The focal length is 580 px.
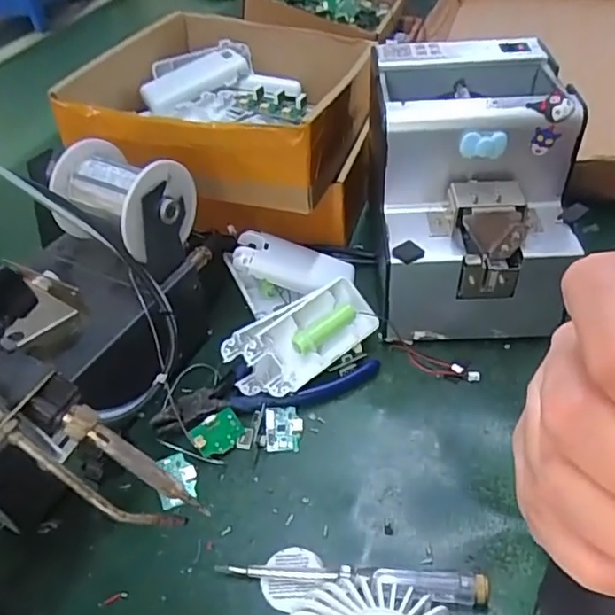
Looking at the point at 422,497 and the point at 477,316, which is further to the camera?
the point at 477,316

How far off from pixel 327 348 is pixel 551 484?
248 mm

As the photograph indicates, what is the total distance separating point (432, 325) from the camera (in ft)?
1.331

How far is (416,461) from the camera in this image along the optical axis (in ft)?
1.161

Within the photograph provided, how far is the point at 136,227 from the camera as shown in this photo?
0.350 meters

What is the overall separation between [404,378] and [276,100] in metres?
0.246

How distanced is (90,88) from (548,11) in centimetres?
70.0

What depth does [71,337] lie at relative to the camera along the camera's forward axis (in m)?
0.340

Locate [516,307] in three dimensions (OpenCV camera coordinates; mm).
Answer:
(142, 0, 393)

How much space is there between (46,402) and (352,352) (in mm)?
224

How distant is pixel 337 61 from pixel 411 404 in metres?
0.335

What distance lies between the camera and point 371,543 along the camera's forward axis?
0.318m

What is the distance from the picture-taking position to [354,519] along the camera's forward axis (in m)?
0.328

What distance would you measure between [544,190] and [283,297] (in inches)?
7.90

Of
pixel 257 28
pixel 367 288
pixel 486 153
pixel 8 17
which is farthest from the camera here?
pixel 8 17

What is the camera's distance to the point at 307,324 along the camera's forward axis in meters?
0.399

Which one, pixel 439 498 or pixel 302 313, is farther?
pixel 302 313

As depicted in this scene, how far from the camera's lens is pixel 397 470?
35.1 centimetres

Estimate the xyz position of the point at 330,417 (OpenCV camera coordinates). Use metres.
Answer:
(0.015, 0.073, 0.380)

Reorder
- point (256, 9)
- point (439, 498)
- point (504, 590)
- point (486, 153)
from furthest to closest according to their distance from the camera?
1. point (256, 9)
2. point (486, 153)
3. point (439, 498)
4. point (504, 590)

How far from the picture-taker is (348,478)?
0.349m

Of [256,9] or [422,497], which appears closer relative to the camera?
[422,497]

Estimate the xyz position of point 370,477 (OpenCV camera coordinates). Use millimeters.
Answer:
(38, 103, 349)
